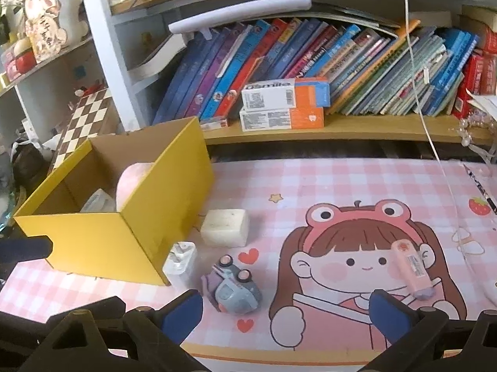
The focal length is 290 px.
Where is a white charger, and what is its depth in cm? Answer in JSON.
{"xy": [181, 261], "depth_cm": 28.0}
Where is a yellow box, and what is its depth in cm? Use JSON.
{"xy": [109, 233], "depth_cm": 26.2}
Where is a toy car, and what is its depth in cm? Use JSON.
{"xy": [234, 286], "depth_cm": 26.6}
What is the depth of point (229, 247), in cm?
35.3
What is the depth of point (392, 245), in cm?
30.5
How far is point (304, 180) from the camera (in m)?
0.439
